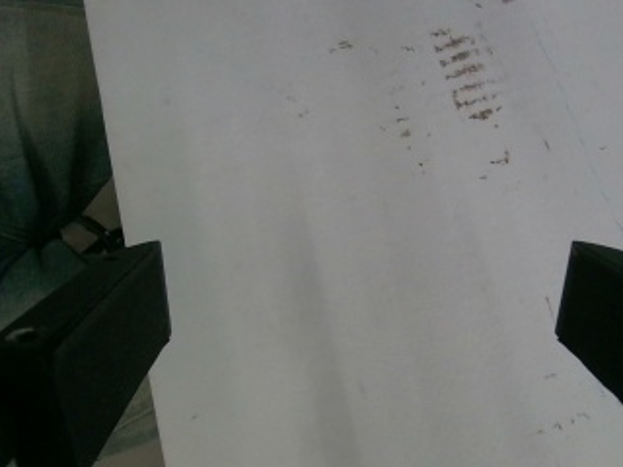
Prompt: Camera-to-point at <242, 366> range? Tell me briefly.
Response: I'd estimate 0.240 m.

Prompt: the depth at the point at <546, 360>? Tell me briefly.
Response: Somewhere near 0.248 m.

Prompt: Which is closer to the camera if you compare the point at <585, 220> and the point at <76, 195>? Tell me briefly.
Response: It looks like the point at <585, 220> is nearer.

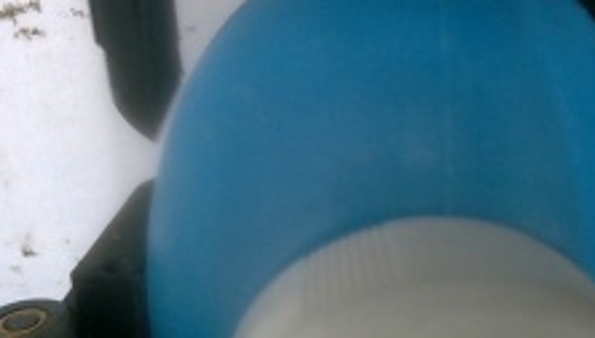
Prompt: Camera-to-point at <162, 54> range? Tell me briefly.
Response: I'd estimate 0.132 m.

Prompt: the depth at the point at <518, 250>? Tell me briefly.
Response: Somewhere near 0.068 m.

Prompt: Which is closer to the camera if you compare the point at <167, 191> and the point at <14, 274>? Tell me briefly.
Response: It looks like the point at <167, 191> is nearer.

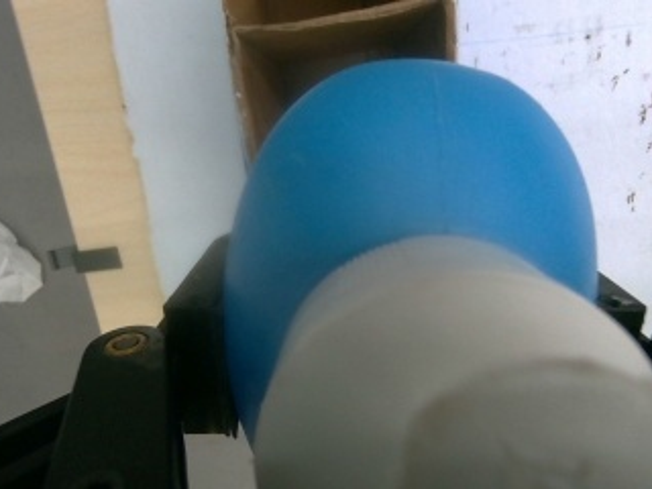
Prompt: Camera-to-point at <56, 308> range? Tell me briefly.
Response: I'd estimate 1.183 m.

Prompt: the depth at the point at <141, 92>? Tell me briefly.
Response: Somewhere near 0.369 m.

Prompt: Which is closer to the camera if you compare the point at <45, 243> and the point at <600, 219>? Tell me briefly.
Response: It looks like the point at <600, 219> is nearer.

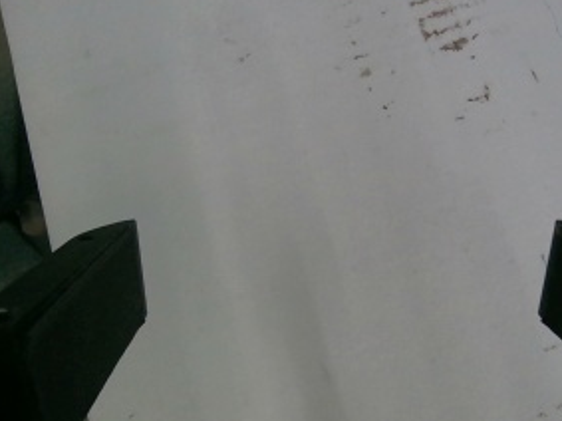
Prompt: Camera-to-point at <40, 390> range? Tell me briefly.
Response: I'd estimate 0.063 m.

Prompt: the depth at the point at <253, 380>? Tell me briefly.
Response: Somewhere near 0.209 m.

